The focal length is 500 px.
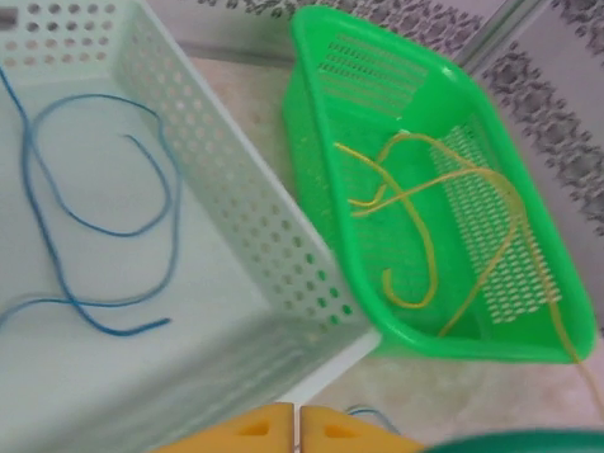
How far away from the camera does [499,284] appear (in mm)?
506

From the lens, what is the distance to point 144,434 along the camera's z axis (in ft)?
0.966

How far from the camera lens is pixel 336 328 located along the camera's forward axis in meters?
0.347

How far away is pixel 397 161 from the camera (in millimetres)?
596

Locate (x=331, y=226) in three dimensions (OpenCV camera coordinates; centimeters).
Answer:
(2.1, 0.0, 35.6)

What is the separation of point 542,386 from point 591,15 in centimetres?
49.6

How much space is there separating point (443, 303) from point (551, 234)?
0.123 metres

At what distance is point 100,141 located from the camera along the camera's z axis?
40.1 centimetres

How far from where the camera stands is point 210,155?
389 mm

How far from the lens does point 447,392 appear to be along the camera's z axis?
0.439 metres

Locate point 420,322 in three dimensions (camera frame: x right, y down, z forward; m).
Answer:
(0.111, 0.090, 0.465)

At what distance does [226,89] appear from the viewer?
52.5 cm

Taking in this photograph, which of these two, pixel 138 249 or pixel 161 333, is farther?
pixel 138 249

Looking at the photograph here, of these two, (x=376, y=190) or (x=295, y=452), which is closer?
(x=295, y=452)

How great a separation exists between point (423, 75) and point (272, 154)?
8.71 inches

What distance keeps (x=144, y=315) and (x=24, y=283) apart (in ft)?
0.252

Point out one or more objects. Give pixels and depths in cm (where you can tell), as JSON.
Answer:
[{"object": "yellow cables", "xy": [424, 234]}, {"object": "green basket", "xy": [321, 179], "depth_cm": 38.1}]

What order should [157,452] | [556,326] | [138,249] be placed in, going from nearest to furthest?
[157,452]
[138,249]
[556,326]
